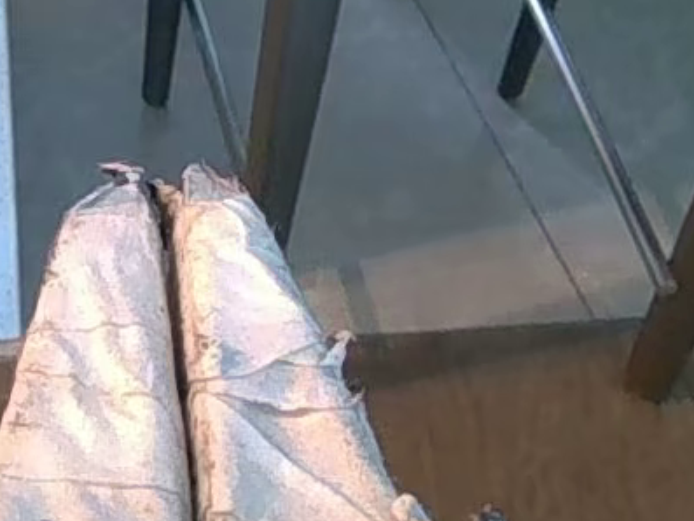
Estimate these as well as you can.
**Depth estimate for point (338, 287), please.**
1062 millimeters.

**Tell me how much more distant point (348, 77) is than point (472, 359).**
278 millimeters.

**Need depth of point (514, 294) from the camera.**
1094 millimeters.

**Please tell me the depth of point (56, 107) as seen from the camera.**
1179 millimeters.

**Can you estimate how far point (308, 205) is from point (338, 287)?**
112 millimeters.

